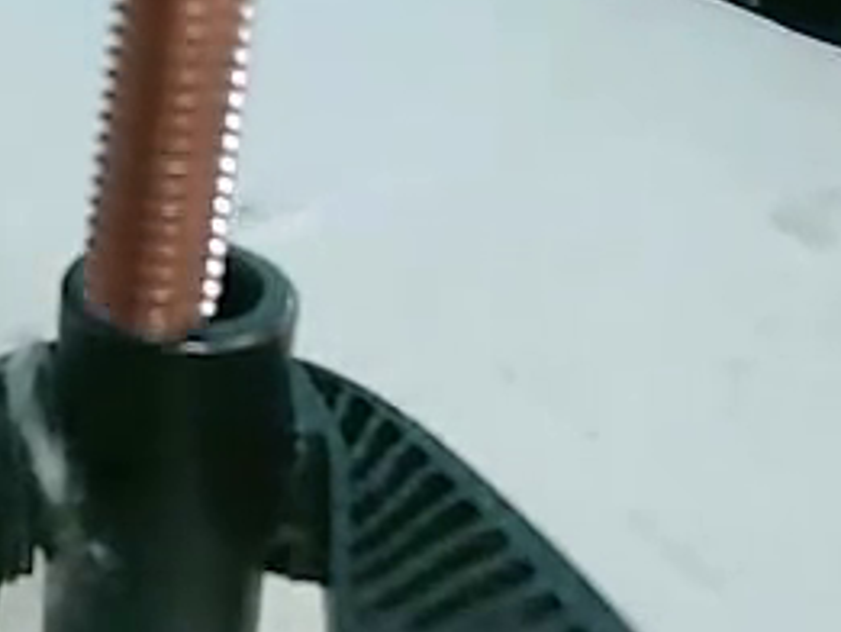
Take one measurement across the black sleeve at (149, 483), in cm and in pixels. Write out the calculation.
Actual span ≈ 2.2 cm
Edges: (37, 483), (291, 483)
Apparent span = 291 - 37 = 254 px
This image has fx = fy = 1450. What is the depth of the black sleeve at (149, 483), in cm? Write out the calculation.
Depth = focal length * actual span / apparent span = 1450 * 2.2 / 254 = 12.6 cm
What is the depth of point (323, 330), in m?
0.315
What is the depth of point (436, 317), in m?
0.323
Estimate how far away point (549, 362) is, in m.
0.315
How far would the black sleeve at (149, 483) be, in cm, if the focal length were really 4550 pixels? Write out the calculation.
Depth = focal length * actual span / apparent span = 4550 * 2.2 / 254 = 39.4 cm
